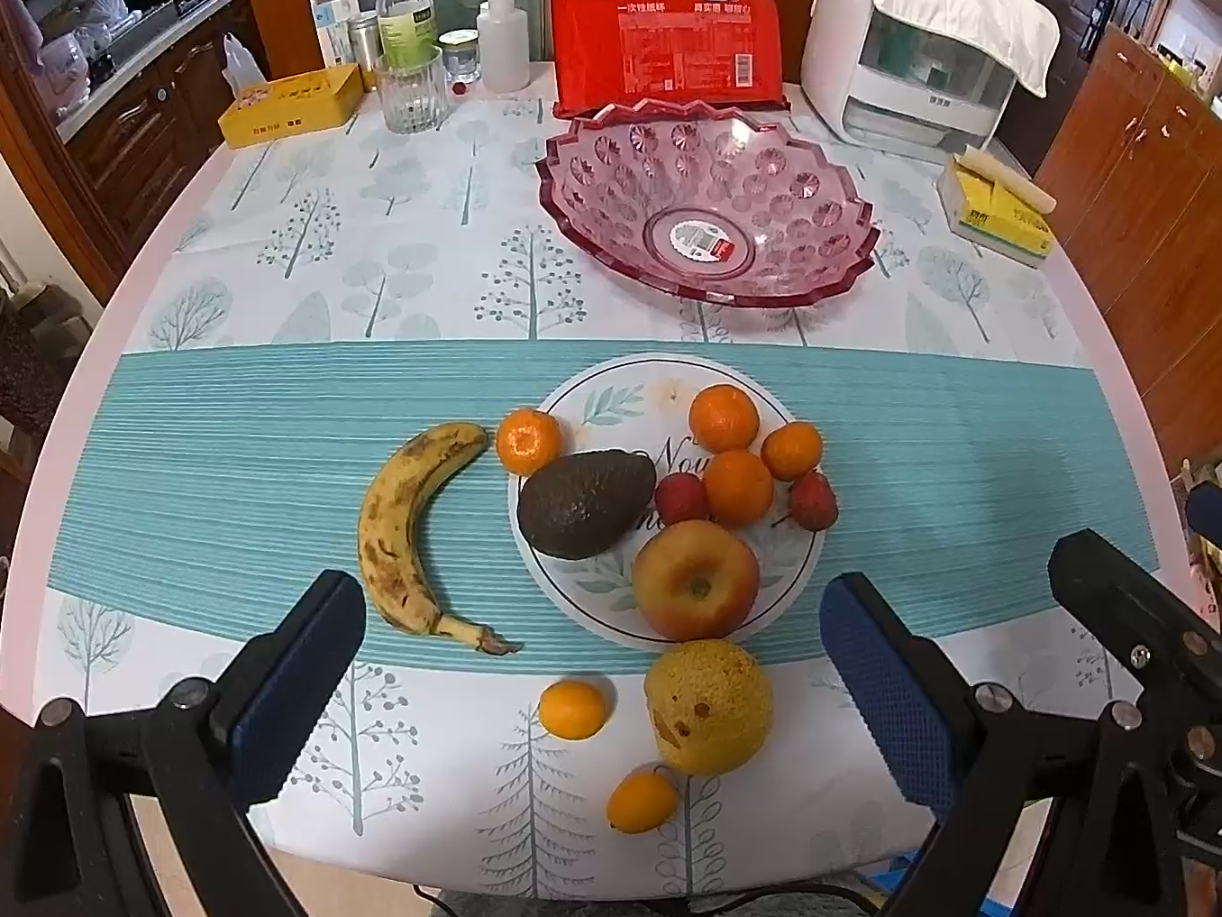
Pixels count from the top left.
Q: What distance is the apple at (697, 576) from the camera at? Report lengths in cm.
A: Roughly 26.5 centimeters.
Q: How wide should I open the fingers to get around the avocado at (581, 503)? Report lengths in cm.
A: 7.5 centimeters or so.
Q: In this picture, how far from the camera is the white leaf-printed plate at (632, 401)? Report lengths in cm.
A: About 37.7 centimeters.
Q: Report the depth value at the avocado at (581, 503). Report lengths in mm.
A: The avocado at (581, 503) sits about 287 millimeters away.
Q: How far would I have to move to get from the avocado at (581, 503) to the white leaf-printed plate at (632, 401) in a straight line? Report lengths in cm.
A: ~11.2 centimeters
